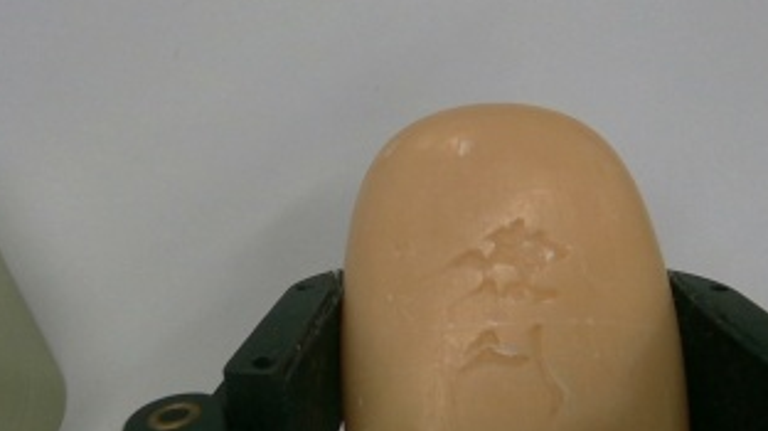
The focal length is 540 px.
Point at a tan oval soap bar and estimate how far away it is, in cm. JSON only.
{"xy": [515, 402], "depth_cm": 7.2}
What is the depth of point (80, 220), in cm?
17.7
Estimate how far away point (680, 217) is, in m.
0.174
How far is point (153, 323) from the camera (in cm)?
16.3
